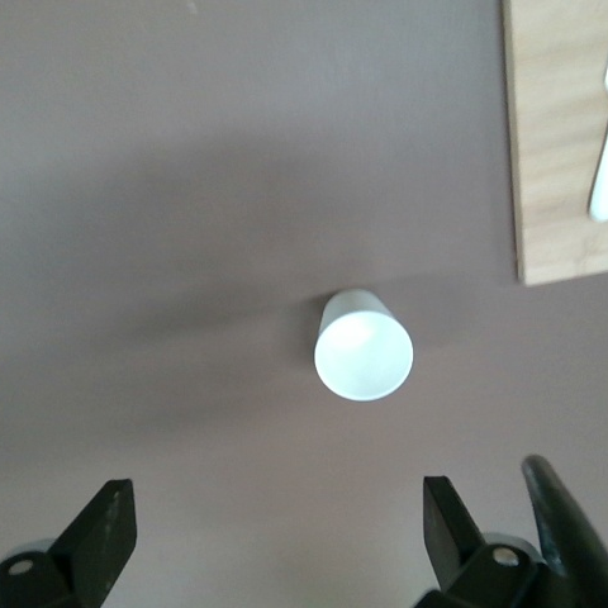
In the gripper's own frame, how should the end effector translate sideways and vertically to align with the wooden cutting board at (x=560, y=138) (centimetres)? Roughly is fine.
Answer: right by 21, up by 17
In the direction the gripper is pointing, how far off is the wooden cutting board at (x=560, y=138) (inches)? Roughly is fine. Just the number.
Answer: 10
